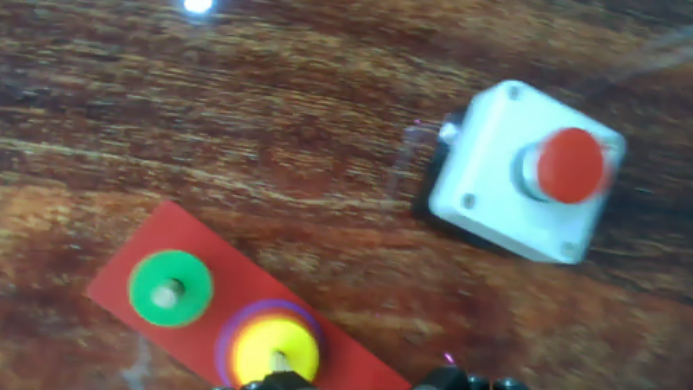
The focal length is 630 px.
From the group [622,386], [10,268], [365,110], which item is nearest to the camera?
[10,268]

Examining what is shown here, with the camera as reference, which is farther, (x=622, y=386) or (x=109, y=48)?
(x=622, y=386)

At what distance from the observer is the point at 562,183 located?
26.6 cm

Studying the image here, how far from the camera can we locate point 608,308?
0.375 metres

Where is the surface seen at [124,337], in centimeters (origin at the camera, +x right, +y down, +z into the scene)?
(-10.9, 7.0, 31.5)

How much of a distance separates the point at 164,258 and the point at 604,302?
10.09 inches

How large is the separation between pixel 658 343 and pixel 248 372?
10.04 inches

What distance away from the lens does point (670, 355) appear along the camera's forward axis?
1.256 feet

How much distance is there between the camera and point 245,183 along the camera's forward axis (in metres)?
0.331

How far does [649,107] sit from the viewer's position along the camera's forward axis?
0.387m

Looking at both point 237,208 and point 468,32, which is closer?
point 237,208

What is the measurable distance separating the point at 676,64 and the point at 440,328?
0.744 ft

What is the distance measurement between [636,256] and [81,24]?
13.29 inches

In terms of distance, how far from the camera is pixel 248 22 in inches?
13.21

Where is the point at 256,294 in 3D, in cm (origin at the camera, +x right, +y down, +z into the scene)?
(-4.6, 5.1, 32.3)

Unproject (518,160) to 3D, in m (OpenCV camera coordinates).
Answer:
(0.080, -0.016, 0.288)

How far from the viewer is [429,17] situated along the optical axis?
1.175ft

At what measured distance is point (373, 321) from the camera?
34.2 centimetres

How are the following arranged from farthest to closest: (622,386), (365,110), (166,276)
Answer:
(622,386) > (365,110) > (166,276)

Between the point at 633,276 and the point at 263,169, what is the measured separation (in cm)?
23.4

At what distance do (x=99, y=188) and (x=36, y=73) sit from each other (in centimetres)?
6.2

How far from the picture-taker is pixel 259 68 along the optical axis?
0.336 metres

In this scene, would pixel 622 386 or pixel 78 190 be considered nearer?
pixel 78 190
